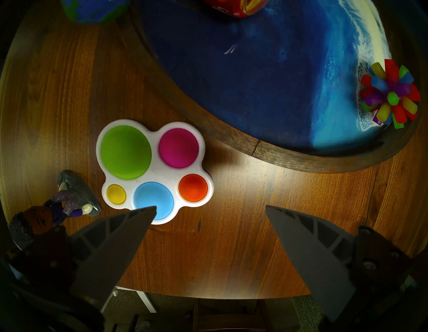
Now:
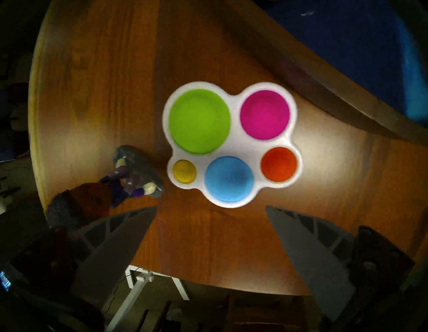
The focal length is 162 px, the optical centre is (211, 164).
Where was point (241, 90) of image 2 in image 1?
[160, 128]
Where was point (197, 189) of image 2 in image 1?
[127, 209]
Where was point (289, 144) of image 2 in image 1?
[200, 172]
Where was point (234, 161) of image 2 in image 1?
[156, 185]
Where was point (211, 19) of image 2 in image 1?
[136, 64]
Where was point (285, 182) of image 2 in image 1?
[199, 202]
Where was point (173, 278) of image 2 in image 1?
[138, 292]
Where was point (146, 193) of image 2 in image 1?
[84, 213]
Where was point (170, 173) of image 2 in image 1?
[105, 196]
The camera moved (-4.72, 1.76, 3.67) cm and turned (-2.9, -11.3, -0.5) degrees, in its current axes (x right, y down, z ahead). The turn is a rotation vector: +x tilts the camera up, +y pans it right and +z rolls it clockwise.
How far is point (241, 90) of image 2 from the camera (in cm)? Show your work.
In image 1: (160, 128)
Lens distortion: small
With the camera's turn undone = (160, 128) rotated by (2.9, 11.3, 0.5) degrees = (193, 121)
Shift in x = 193 - 241 = -48 px
Pixels from centre = 193 - 211 = -18 px
Depth = (focal length * move right - pixels from centre * move ahead) / shift = (162 * (-4.72) - (-18) * 3.67) / (-48) = (-764.64 - (-66.06)) / (-48) = -698.58 / (-48) = 14.6 cm
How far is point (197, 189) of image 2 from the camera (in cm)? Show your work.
In image 1: (127, 209)
Lens distortion: small
With the camera's turn undone = (127, 209) rotated by (2.9, 11.3, 0.5) degrees = (165, 197)
Shift in x = 165 - 197 = -32 px
Pixels from centre = 165 - 211 = -46 px
Depth = (focal length * move right - pixels from centre * move ahead) / shift = (162 * (-4.72) - (-46) * 3.67) / (-32) = (-764.64 - (-168.82)) / (-32) = -595.82 / (-32) = 18.6 cm
